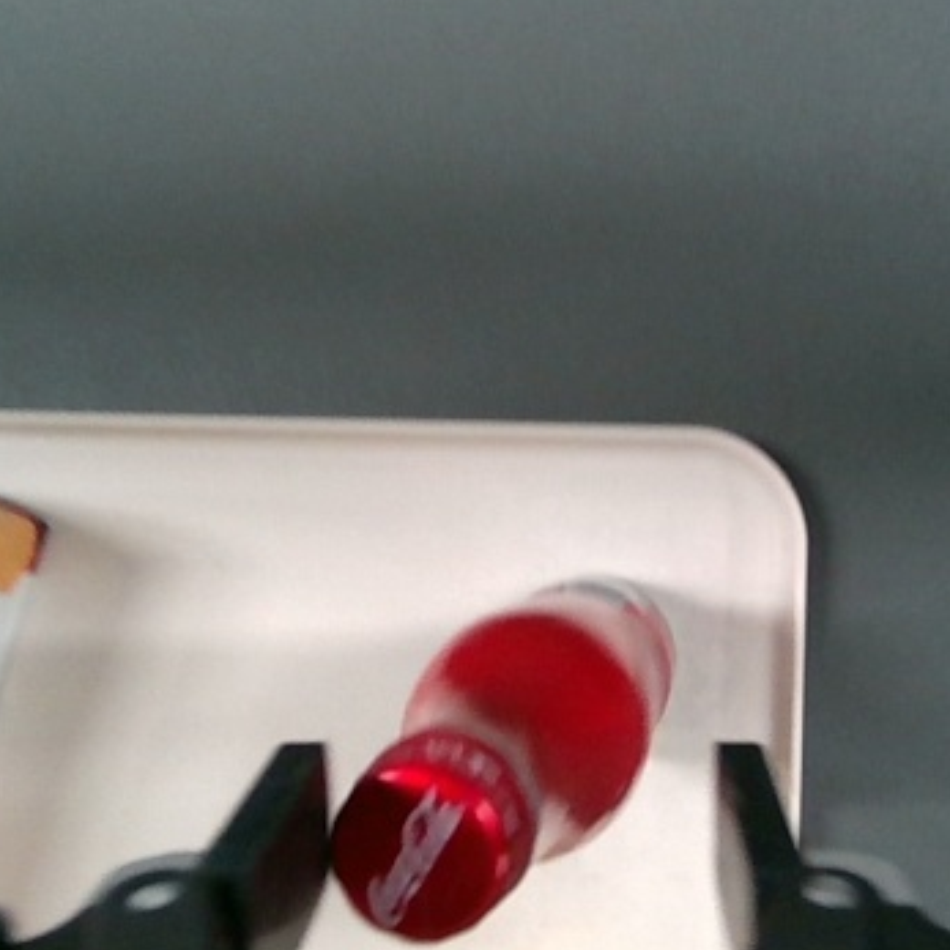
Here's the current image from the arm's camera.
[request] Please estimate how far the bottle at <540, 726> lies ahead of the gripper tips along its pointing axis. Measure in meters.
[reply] About 0.023 m.
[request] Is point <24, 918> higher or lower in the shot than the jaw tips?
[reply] In the shot, point <24, 918> appears lower than the jaw tips.
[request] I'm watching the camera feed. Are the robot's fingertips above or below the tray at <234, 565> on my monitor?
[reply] In the picture, the robot's fingertips are below the tray at <234, 565>.
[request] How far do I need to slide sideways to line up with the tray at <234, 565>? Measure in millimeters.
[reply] Maybe 106 mm to the left.
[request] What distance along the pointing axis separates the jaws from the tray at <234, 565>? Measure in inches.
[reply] 7.8 in or so.
